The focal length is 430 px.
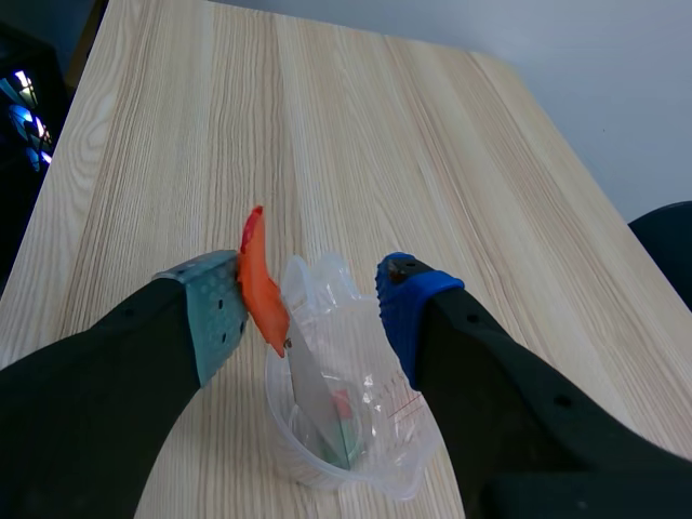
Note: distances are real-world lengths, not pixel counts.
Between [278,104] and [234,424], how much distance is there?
34.8cm

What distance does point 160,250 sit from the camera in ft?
1.05

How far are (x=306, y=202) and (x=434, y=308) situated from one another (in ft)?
1.04

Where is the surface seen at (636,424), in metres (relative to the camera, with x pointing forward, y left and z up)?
(0.330, -0.225, -0.132)

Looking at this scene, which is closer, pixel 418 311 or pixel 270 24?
pixel 418 311

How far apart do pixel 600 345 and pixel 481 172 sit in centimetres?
22.4

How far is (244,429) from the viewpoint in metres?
0.26

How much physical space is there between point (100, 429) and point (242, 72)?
1.648 feet

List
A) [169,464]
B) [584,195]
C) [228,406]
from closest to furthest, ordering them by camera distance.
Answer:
[169,464]
[228,406]
[584,195]

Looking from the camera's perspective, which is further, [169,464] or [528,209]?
[528,209]

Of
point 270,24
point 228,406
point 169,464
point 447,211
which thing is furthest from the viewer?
point 270,24

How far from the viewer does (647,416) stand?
337mm

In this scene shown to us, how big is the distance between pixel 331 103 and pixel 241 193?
190 millimetres

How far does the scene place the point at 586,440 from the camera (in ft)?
0.16

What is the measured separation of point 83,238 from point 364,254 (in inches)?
8.58

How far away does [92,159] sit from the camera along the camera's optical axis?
357mm

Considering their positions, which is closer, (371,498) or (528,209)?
(371,498)

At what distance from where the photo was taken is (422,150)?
1.597 ft

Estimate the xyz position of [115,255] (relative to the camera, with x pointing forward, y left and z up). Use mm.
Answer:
(307, 174, 1)

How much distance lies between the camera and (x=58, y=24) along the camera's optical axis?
33.82 inches

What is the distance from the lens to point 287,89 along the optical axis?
0.49m

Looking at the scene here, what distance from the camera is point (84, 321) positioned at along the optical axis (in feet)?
0.90

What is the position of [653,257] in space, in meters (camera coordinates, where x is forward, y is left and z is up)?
(0.480, -0.345, -0.001)
